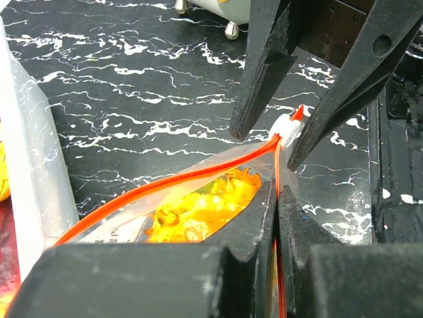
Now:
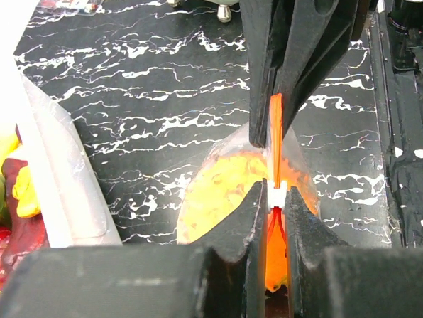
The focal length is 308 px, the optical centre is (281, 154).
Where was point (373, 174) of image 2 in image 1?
[361, 212]
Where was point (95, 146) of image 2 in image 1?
[71, 137]
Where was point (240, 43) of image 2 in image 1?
[243, 62]
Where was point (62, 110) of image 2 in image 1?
[39, 93]
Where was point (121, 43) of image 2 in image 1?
[118, 38]
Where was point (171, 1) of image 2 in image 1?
[179, 7]
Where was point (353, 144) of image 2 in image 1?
[344, 179]
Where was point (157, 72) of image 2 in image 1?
[153, 74]
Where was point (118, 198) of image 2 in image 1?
[89, 198]
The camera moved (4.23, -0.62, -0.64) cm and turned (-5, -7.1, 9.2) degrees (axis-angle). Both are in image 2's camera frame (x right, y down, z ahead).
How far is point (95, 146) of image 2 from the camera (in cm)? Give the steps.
In image 1: (71, 137)
Lens distortion: small
Corrected for the turn = (71, 137) rotated by (5, 7.1, -9.2) degrees = (120, 141)
Parallax in x = 120 - 95 = 25 px
Pixels from centre = 120 - 281 = -161 px
Depth = (focal length × move right - pixels from centre × move ahead) / parallax = (308 × 4.23 - (-161) × (-0.64)) / 25 = (1302.84 - 103.04) / 25 = 1199.8 / 25 = 48.0 cm
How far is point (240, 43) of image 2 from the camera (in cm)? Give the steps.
In image 1: (243, 62)
Lens distortion: small
Corrected for the turn = (243, 62) rotated by (5, 7.1, -9.2) degrees = (264, 38)
Parallax in x = 264 - 240 = 24 px
Pixels from centre = 264 - 281 = -17 px
Depth = (focal length × move right - pixels from centre × move ahead) / parallax = (308 × 4.23 - (-17) × (-0.64)) / 24 = (1302.84 - 10.88) / 24 = 1291.96 / 24 = 53.8 cm
